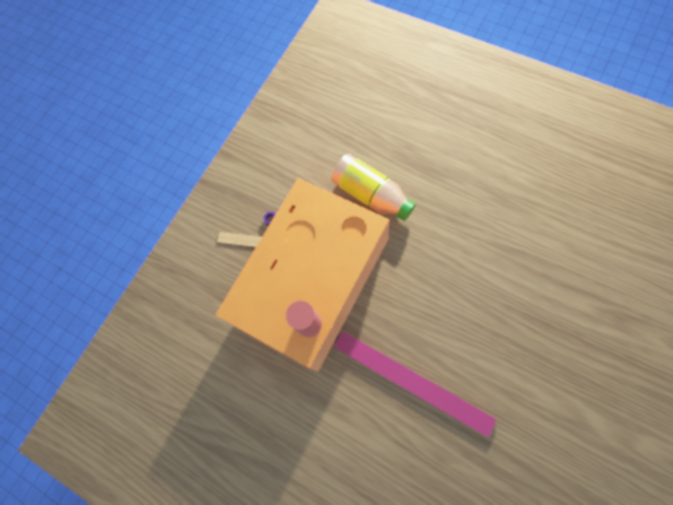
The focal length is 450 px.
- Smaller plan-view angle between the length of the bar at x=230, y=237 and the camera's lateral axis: 9 deg
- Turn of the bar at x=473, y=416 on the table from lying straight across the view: 30 deg
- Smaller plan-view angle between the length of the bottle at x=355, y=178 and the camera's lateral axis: 38 deg
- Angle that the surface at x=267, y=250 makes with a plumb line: 90 deg
